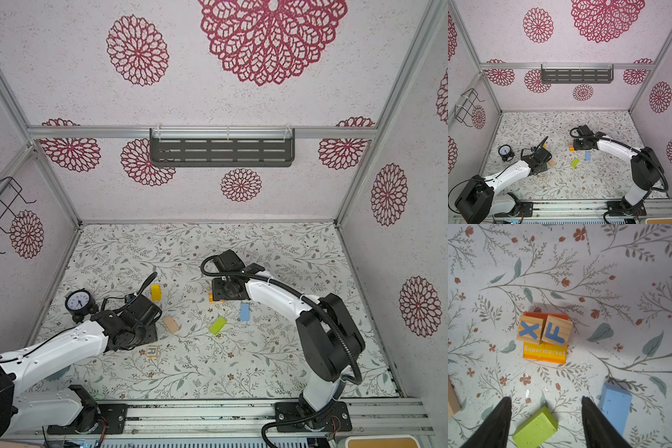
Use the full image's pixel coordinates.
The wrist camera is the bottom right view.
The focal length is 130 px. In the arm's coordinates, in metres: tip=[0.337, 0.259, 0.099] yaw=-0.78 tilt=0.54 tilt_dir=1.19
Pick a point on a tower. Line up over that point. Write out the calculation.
Tower: at (544, 338)
Spot straight below the gripper: (558, 373)
Offset right in the picture: about -0.012 m
Offset up in the picture: about 0.047 m
Picture right, in the arm's axes = (cos(yaw), sin(yaw)) = (cos(-0.78), sin(-0.78)) = (0.711, -0.703)
Picture up, in the arm's axes = (-sin(yaw), cos(yaw)) = (0.703, 0.711)
Move = offset right * picture right + offset up * picture up = -0.012 * (0.711, -0.703) + 0.047 * (0.703, 0.711) = (0.025, 0.042) m
Goal = tip + move = (0.337, 0.259) + (0.025, 0.042) = (0.362, 0.301) m
Length of the move = sqrt(0.025^2 + 0.042^2) = 0.049 m
Already lined up (within 0.02 m)? 0.049 >= 0.02, so no
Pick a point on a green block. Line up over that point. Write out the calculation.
Green block: at (535, 427)
Spot straight below the gripper: (558, 373)
Offset right in the picture: about -0.030 m
Offset up in the picture: about -0.066 m
Picture right, in the arm's axes = (cos(yaw), sin(yaw)) = (cos(-0.78), sin(-0.78)) = (0.711, -0.703)
Picture up, in the arm's axes = (-sin(yaw), cos(yaw)) = (0.703, 0.711)
Move = offset right * picture right + offset up * picture up = -0.030 * (0.711, -0.703) + (-0.066) * (0.703, 0.711) = (-0.068, -0.026) m
Goal = tip + move = (0.337, 0.259) + (-0.068, -0.026) = (0.269, 0.233) m
Length of the move = sqrt((-0.068)^2 + (-0.026)^2) = 0.073 m
Already lined up (within 0.02 m)? 0.073 >= 0.02, so no
